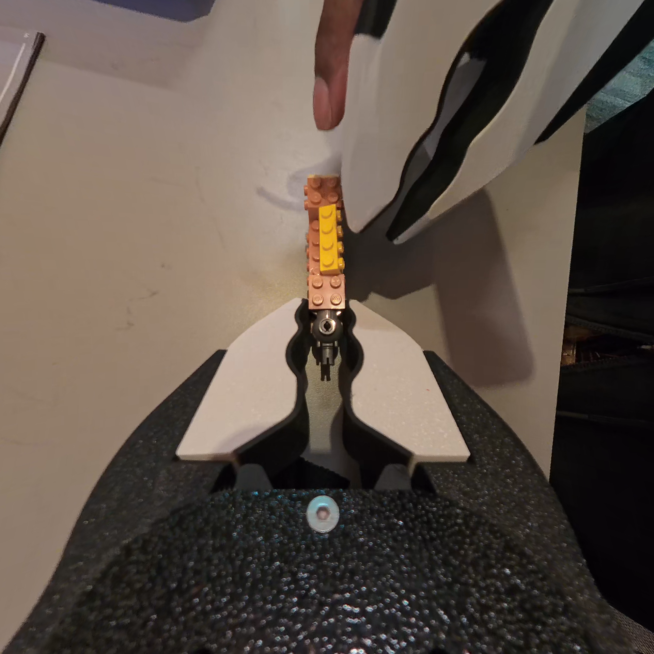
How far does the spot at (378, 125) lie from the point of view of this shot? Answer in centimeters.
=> 8.0 centimeters
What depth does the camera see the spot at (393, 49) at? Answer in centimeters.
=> 6.8 centimeters
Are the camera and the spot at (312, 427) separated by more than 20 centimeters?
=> No
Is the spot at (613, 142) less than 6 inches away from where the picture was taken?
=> No
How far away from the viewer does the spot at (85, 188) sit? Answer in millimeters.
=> 154 millimeters
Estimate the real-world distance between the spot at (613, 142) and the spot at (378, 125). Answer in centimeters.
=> 23.5 centimeters
